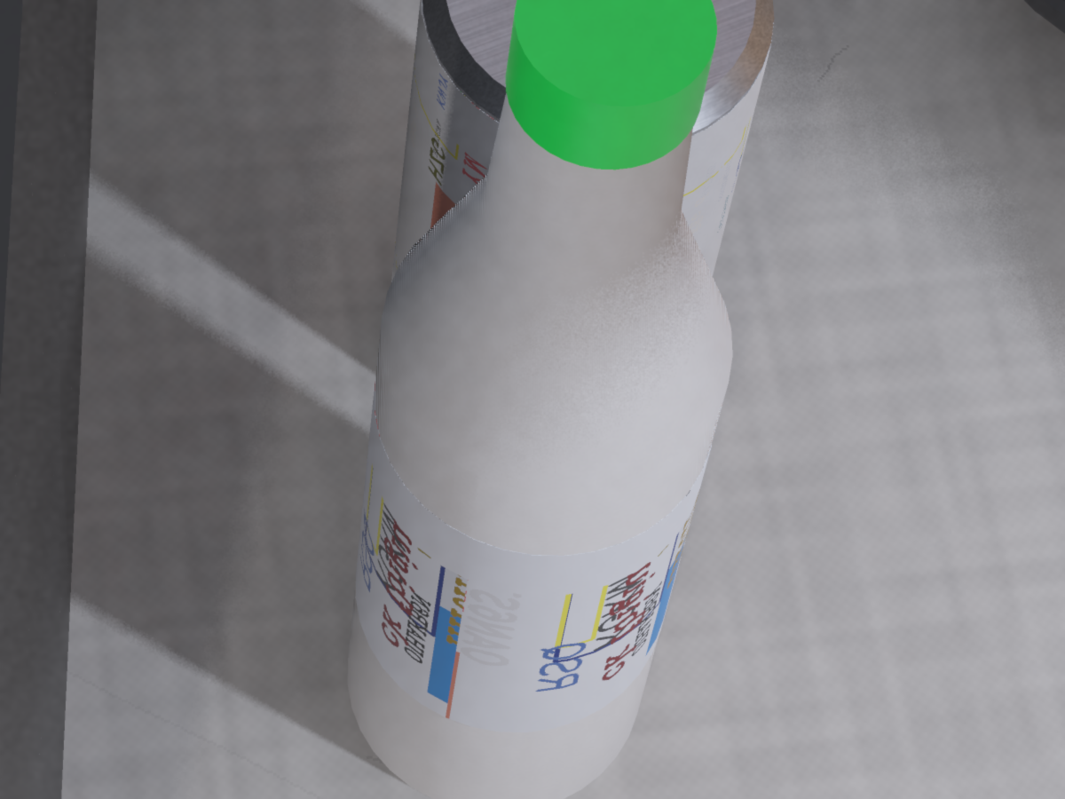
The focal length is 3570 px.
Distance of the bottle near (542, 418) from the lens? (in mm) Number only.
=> 581
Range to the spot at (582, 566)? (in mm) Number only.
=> 617
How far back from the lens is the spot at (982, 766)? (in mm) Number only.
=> 726
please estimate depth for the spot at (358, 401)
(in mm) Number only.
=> 754
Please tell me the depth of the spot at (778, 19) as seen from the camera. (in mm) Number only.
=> 812
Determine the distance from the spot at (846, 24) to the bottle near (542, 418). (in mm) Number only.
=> 258
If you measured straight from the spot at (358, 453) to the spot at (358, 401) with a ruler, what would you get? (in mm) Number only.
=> 12
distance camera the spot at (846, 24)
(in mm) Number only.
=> 813
